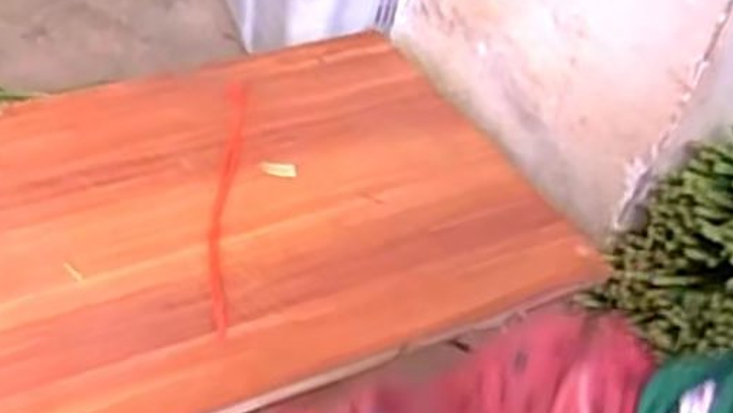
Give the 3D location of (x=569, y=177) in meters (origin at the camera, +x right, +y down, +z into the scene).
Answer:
(0.196, -0.028, 1.005)

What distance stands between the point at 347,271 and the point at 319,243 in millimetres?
36

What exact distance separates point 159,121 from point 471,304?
1.050 ft

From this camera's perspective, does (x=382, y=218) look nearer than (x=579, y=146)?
Yes

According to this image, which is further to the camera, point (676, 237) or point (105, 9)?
point (105, 9)

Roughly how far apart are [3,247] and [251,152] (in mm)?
244

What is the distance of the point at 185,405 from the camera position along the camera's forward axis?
2.177 ft

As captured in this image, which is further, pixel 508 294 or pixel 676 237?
pixel 676 237

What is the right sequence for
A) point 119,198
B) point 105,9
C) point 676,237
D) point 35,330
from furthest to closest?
1. point 105,9
2. point 676,237
3. point 119,198
4. point 35,330

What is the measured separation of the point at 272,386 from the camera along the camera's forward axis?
0.696 metres

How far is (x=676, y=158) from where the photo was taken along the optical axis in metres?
0.917

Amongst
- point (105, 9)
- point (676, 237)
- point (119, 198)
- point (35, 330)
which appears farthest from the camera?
point (105, 9)

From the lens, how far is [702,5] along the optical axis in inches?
32.71

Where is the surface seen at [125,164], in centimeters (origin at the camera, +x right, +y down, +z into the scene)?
(-20.9, -3.7, 81.8)

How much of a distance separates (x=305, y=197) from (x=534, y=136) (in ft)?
0.959

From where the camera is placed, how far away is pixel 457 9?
108.0 cm

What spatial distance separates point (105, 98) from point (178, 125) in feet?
0.268

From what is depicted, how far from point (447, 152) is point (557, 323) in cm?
56.5

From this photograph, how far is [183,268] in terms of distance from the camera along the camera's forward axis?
0.753 meters

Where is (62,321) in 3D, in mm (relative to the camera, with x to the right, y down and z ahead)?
(-227, 86, 695)

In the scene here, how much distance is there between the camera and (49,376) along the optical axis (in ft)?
2.170

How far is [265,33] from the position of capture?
1.374m

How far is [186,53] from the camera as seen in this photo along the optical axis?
58.51 inches
